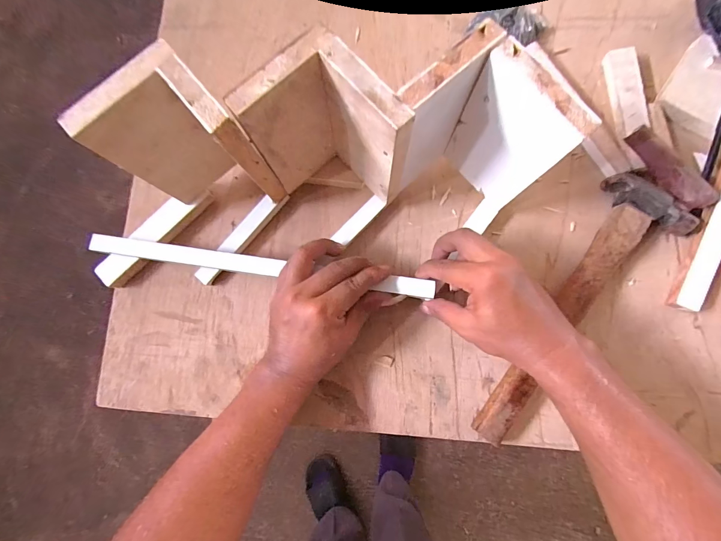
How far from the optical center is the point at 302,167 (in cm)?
34.4

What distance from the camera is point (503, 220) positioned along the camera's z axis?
1.228 ft

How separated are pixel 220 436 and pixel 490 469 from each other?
0.97 meters

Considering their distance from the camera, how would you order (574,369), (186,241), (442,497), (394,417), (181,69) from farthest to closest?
(442,497) → (186,241) → (394,417) → (574,369) → (181,69)

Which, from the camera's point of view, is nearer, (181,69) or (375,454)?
(181,69)

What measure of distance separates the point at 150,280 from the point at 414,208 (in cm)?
31.0

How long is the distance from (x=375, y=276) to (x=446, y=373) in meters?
0.13

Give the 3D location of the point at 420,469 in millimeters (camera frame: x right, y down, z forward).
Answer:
(174, 574, 979)

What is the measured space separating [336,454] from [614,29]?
112.5 centimetres

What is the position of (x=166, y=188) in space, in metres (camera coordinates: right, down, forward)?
(-0.191, -0.081, 0.335)

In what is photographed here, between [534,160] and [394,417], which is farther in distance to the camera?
[394,417]

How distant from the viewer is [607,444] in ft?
0.80

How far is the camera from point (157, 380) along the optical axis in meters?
0.37

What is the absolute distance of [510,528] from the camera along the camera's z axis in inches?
38.32

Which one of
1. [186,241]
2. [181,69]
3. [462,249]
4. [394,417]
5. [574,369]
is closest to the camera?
[181,69]

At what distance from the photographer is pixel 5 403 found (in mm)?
952

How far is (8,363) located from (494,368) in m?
1.25

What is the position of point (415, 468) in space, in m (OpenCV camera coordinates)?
(0.159, 0.569, 0.977)

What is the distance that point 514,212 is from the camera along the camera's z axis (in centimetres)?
37.3

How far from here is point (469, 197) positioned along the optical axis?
38.4cm

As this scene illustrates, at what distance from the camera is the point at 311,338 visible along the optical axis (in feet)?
0.98

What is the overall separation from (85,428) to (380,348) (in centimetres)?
117.0
